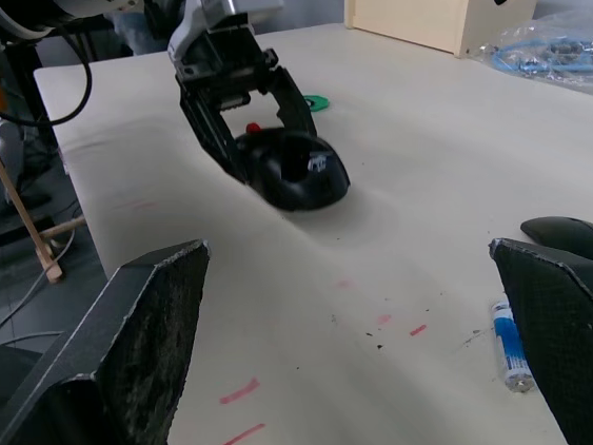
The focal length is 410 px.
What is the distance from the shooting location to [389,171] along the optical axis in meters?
0.355

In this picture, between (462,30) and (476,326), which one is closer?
(476,326)

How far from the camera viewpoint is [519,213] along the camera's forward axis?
0.297m

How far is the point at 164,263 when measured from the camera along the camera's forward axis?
0.253 ft

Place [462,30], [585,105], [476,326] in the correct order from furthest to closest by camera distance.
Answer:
[462,30] > [585,105] > [476,326]

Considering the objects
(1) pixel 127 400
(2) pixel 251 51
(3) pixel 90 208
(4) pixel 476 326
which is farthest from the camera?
(3) pixel 90 208

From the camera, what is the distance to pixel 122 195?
13.76 inches

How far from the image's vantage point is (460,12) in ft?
1.974

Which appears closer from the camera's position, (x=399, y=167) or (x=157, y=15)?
(x=157, y=15)

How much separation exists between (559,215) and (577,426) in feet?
0.877

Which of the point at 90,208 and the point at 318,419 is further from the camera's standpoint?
the point at 90,208

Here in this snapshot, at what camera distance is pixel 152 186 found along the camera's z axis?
360mm

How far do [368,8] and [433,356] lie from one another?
73.4 centimetres

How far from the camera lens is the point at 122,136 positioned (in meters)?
0.448

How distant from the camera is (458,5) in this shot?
60.5 centimetres

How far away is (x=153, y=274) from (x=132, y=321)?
1.1 centimetres

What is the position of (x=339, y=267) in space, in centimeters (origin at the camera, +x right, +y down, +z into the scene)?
(2.8, 2.8, 26.4)

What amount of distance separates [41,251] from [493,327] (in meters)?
1.451

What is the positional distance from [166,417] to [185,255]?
0.103 feet

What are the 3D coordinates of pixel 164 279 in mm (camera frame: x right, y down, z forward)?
(-24, 10, 76)

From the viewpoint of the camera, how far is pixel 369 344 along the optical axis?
0.704ft

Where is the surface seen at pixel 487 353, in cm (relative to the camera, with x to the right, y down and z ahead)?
(9.7, 6.7, 20.5)

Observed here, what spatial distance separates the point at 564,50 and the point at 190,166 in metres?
0.514
